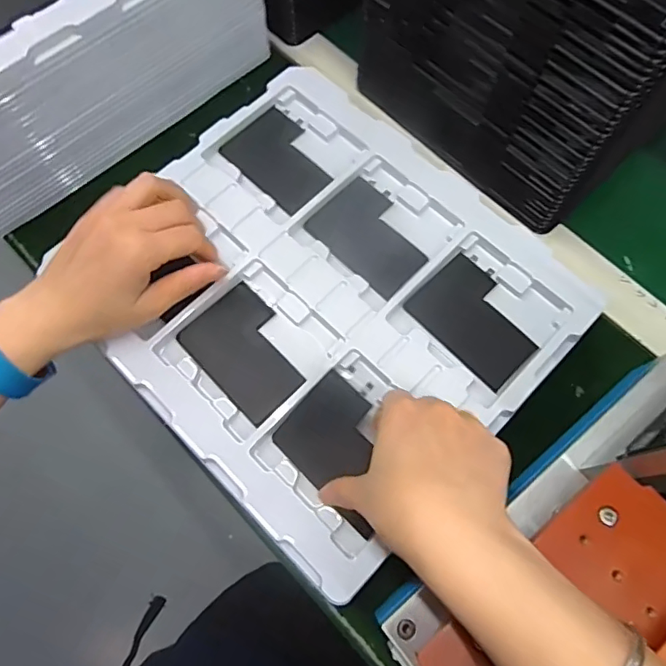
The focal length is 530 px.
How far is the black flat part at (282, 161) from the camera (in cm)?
42.4
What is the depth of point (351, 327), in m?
0.365
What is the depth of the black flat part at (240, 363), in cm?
37.0
